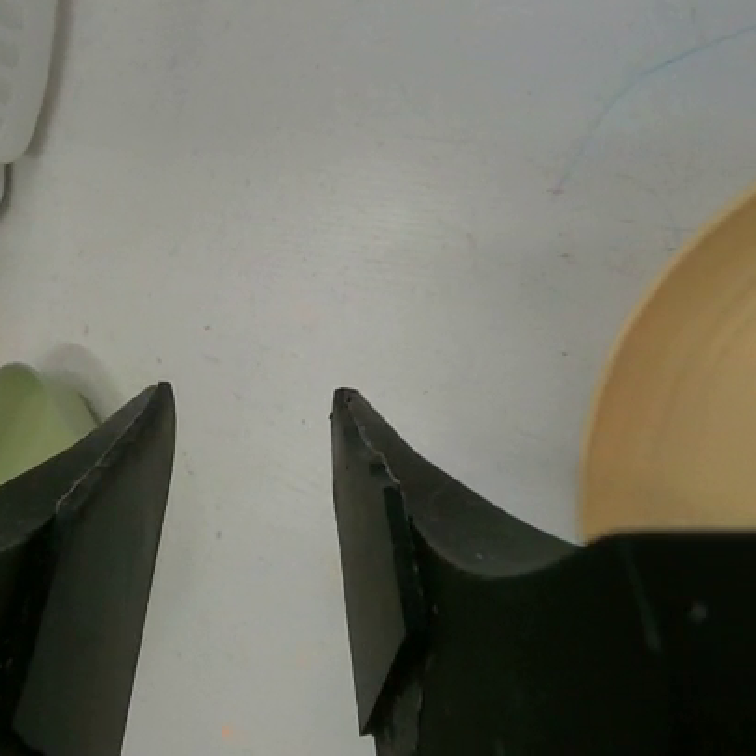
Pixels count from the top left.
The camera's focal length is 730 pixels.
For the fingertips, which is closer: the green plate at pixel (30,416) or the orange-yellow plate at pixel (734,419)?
the orange-yellow plate

